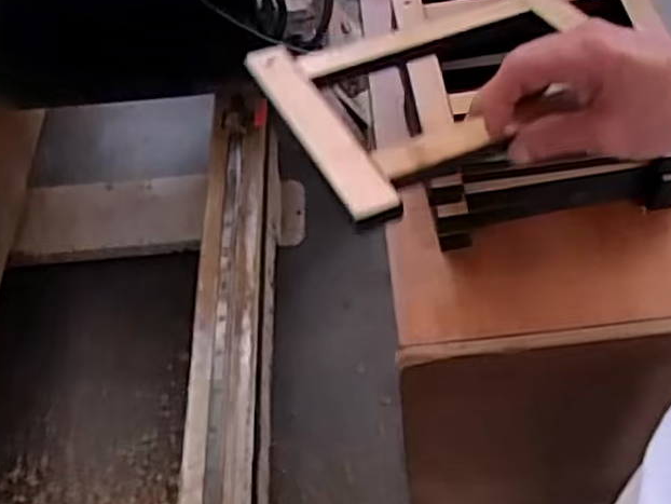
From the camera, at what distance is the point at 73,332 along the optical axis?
1760mm

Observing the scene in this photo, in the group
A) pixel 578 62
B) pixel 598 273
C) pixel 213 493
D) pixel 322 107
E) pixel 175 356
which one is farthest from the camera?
pixel 175 356

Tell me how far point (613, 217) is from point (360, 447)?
3.156 ft

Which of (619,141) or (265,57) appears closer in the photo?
(619,141)

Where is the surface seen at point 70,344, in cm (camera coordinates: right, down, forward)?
(-54.8, 18.6, 174.4)

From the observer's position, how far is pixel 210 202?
5.002 feet

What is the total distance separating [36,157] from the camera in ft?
6.242

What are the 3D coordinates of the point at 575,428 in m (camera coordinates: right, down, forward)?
(0.275, 0.198, 0.905)

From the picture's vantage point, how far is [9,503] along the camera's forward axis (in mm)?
1629

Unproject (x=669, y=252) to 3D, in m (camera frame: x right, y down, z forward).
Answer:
(0.330, -0.001, 0.760)

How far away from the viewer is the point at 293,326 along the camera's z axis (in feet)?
5.642

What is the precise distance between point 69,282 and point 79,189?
21.7cm

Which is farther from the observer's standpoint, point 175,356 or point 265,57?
point 175,356

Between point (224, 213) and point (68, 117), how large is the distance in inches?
22.73

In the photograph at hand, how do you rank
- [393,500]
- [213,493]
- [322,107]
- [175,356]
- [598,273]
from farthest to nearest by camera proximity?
[175,356], [393,500], [213,493], [598,273], [322,107]

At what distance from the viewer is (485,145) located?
462 mm

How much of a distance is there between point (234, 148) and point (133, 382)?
0.526 meters

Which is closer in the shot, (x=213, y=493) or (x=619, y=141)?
(x=619, y=141)

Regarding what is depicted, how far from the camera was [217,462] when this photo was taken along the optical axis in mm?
1288

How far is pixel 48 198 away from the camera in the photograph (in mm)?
1863

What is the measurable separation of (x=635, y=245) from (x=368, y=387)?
969 millimetres

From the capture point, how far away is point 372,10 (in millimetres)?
1025

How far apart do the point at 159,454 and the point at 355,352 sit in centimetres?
43.2
